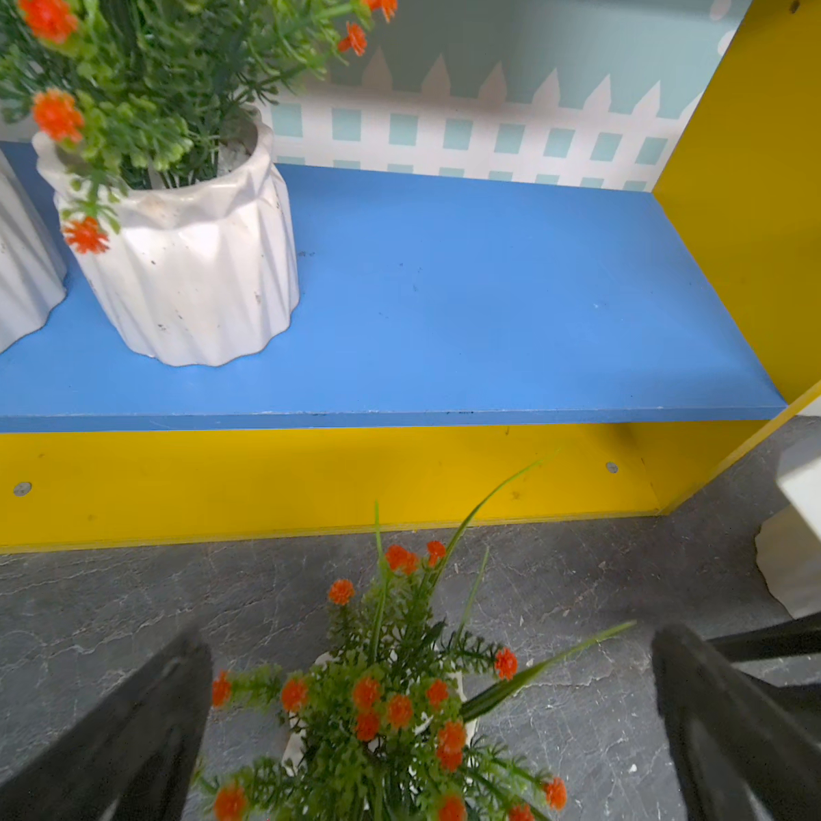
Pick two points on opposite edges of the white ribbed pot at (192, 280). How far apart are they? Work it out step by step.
Real size ≈ 8.7 cm
Opposite edges: (110, 319), (290, 217)
Size in the image = sqrt((290 - 110)^2 + (319 - 217)^2) = 207 px
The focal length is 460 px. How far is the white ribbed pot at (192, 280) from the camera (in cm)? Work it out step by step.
Depth = focal length * real size / size in the image = 460 * 8.7 / 207 = 19.3 cm
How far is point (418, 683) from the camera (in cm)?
15.2
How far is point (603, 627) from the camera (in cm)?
31.5
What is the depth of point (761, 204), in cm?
27.3
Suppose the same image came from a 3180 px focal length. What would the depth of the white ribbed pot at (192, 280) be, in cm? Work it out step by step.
Depth = focal length * real size / size in the image = 3180 * 8.7 / 207 = 133.7 cm
